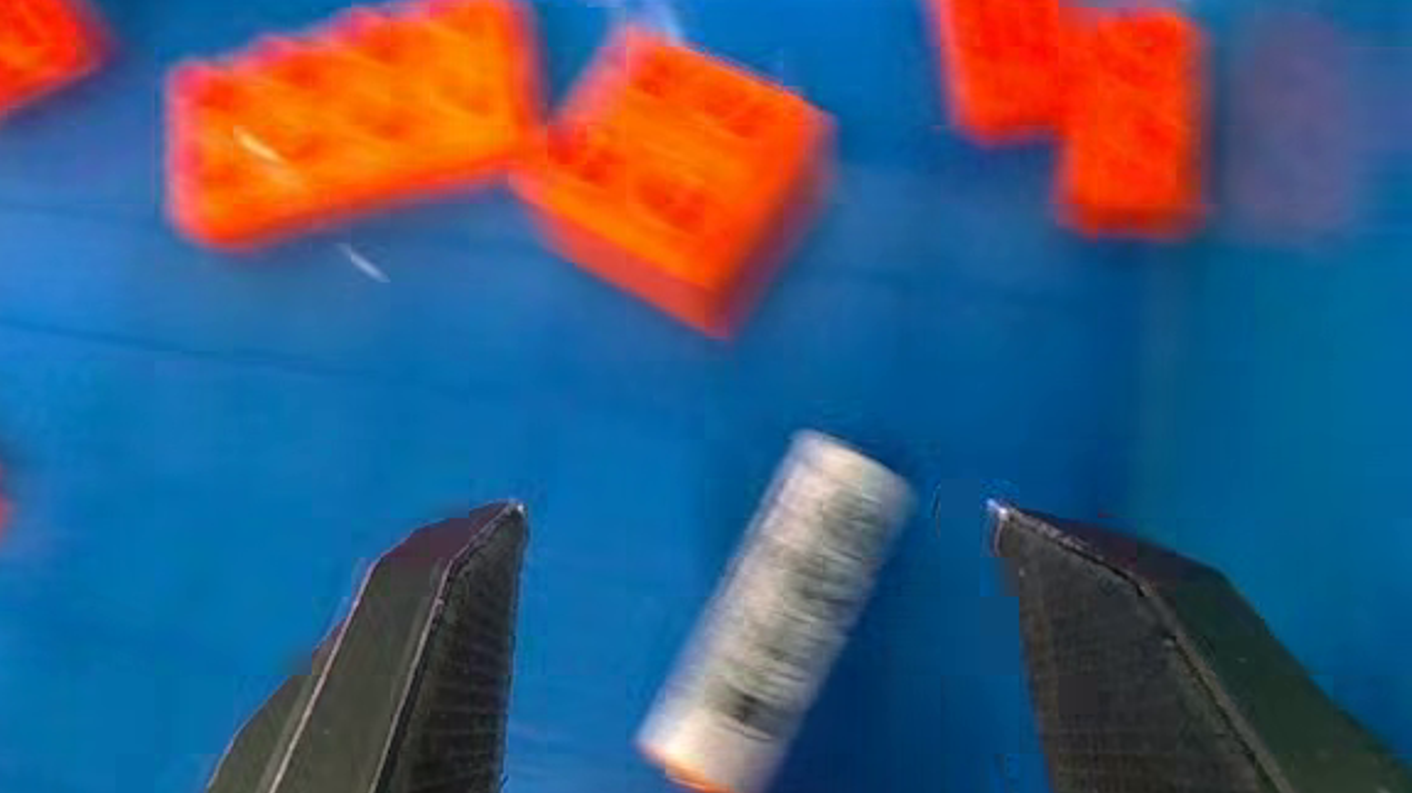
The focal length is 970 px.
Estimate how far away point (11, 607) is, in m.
0.179
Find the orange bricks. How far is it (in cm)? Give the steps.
Position in the image: (678, 173)
Endpoints: (610, 279), (734, 67)
Size in pixels = sqrt((734 - 610)^2 + (279 - 67)^2) = 246 px
True size: about 3.9 cm
Depth = focal length * true size / size in pixels = 970 * 3.9 / 246 = 15.4 cm
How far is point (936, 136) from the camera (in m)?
0.164
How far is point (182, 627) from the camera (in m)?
0.173
